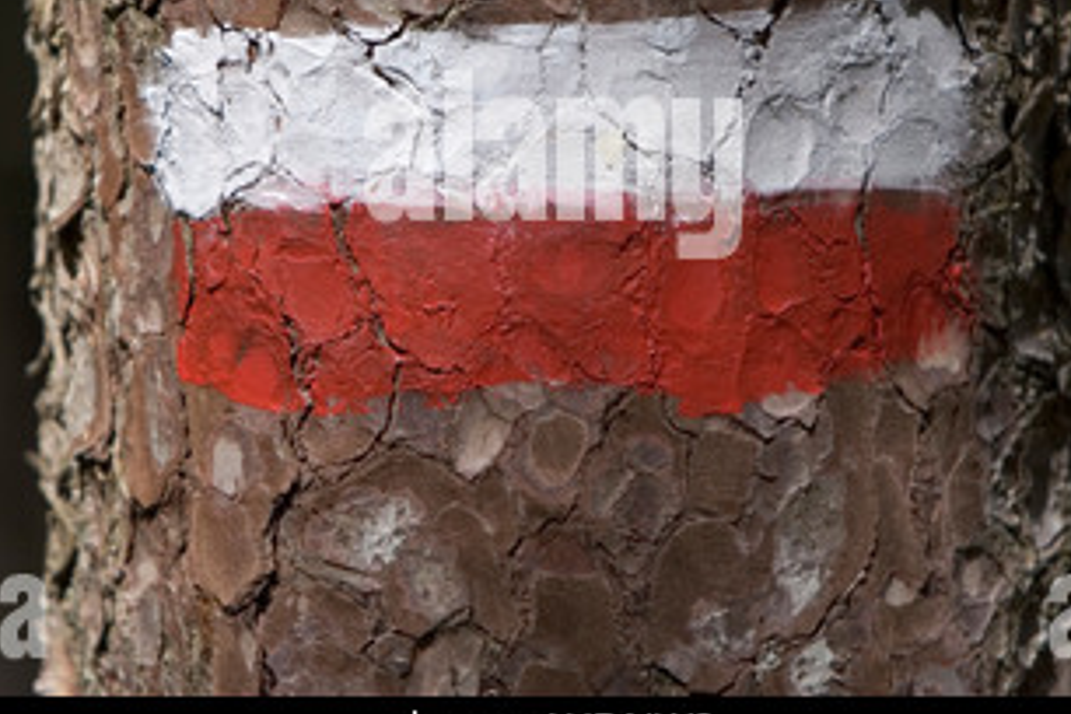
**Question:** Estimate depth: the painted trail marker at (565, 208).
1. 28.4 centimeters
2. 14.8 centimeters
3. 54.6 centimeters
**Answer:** 3

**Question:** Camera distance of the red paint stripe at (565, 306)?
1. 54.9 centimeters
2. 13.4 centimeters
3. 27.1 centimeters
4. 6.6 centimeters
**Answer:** 1

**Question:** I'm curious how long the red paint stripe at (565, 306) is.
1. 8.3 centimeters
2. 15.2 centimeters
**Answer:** 2

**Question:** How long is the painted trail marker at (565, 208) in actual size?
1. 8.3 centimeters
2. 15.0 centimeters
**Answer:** 2

